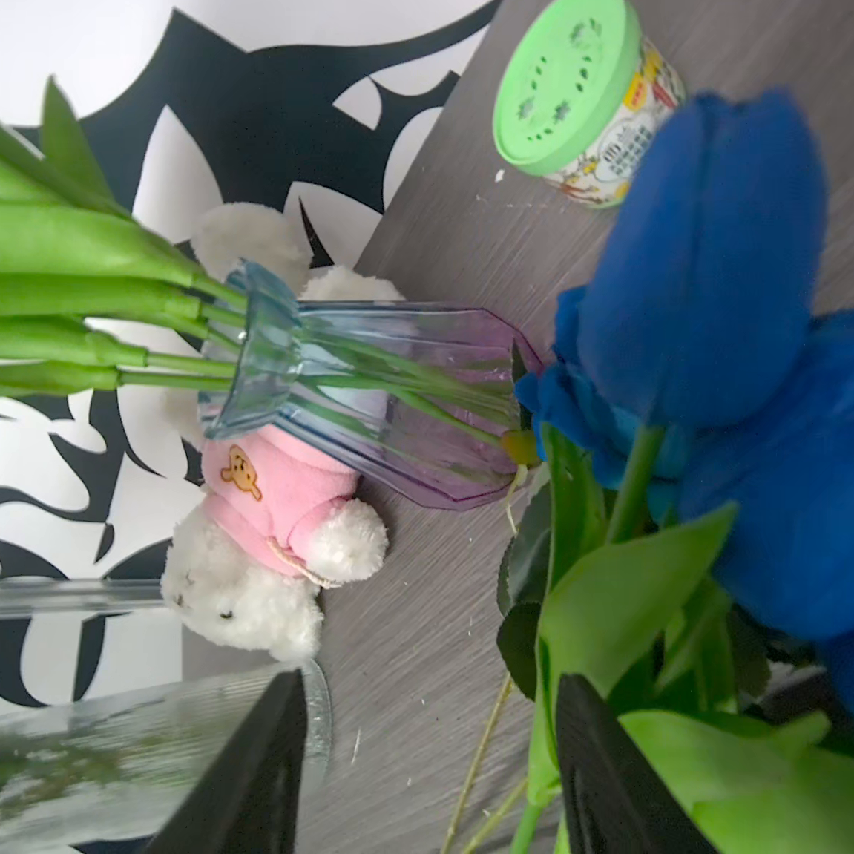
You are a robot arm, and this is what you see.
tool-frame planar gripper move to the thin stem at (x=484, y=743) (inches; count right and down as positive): [0.6, 6.1]
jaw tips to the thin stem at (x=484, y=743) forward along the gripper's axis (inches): 3.4
